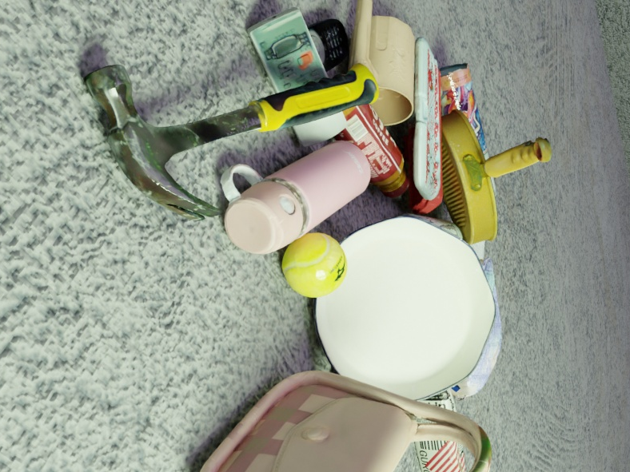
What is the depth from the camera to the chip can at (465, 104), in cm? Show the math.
Edges: (462, 63), (482, 152)
Actual size parallel to the image plane ≈ 14.6 cm
Apparent size = √((482 - 462)² + (152 - 63)²) = 91 px
Focal length ≈ 730 px
Distance from the camera = focal length · actual size / apparent size = 730 · 14.6 / 91 = 117.1 cm
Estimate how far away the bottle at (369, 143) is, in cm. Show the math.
Edges: (344, 111), (405, 192)
Actual size parallel to the image plane ≈ 12.1 cm
Apparent size = √((405 - 344)² + (192 - 111)²) = 101 px
Distance from the camera = focal length · actual size / apparent size = 730 · 12.1 / 101 = 87.5 cm
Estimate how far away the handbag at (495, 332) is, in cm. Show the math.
Edges: (491, 260), (455, 398)
Actual size parallel to the image plane ≈ 21.1 cm
Apparent size = √((491 - 455)² + (398 - 260)²) = 143 px
Distance from the camera = focal length · actual size / apparent size = 730 · 21.1 / 143 = 107.7 cm
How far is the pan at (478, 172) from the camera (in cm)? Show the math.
Edges: (467, 118), (467, 243)
Actual size parallel to the image plane ≈ 16.9 cm
Apparent size = 243 - 118 = 125 px
Distance from the camera = focal length · actual size / apparent size = 730 · 16.9 / 125 = 98.7 cm
